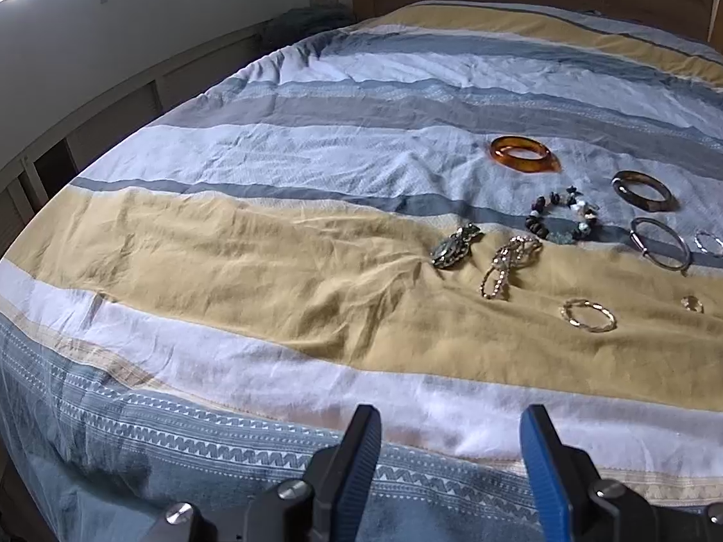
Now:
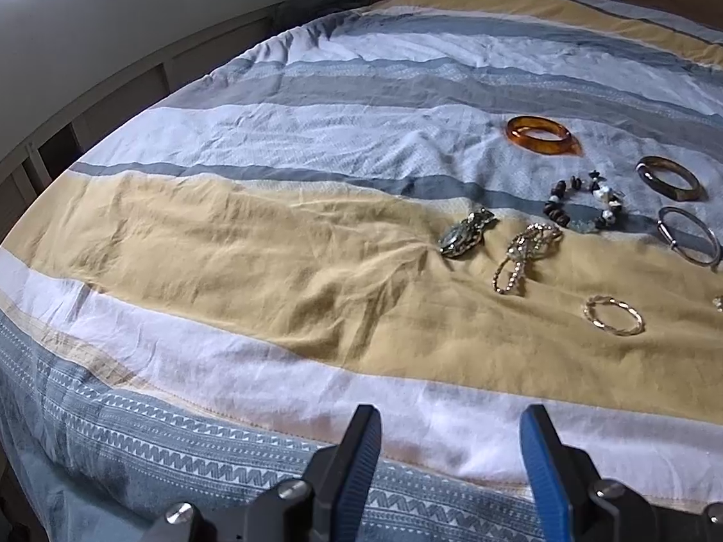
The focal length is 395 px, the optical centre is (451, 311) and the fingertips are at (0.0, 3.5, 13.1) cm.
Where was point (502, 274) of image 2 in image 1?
[488, 281]
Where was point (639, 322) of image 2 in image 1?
[611, 320]
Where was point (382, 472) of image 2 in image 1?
[388, 452]
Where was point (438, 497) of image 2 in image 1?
[437, 471]
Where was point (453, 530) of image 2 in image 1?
[451, 498]
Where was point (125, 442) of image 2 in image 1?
[149, 435]
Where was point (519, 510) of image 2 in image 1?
[508, 483]
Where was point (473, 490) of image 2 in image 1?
[467, 466]
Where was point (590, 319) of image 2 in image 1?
[567, 319]
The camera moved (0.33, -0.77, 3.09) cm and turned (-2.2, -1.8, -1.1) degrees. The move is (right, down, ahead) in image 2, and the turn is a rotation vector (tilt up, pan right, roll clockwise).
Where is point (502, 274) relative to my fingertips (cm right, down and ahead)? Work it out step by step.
Same point in image 1: (488, 281)
Lens distortion: small
With the camera's turn undone = (488, 281) rotated by (2.2, 1.8, 1.1) degrees = (501, 266)
Disparity in y = 266 - 274 = -8 px, too small to triangulate
Estimated depth ≈ 26.3 cm
Right of the camera = (x - centre x) × depth / focal length = (502 - 451) × 26.3 / 395 = 3.4 cm
Down from the camera = (y - centre y) × depth / focal length = (274 - 311) × 26.3 / 395 = -2.5 cm
Offset = (right, down, depth) - fingertips = (3.4, -2.5, 26.3) - (0.0, 3.5, 13.1) = (3.4, -6.0, 13.2) cm
If I closed now, would that point be between the fingertips? no
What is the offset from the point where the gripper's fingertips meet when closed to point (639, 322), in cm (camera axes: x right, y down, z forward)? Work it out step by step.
Same point in image 1: (611, 320)
Lens distortion: too large to triangulate
Estimated depth ≈ 22.9 cm
Right of the camera ≈ 11.8 cm
Down from the camera ≈ 0.7 cm
Offset = (right, down, depth) - fingertips = (11.8, 0.7, 22.9) - (0.0, 3.5, 13.1) = (11.8, -2.8, 9.8) cm
If I closed now, would that point be between the fingertips? no
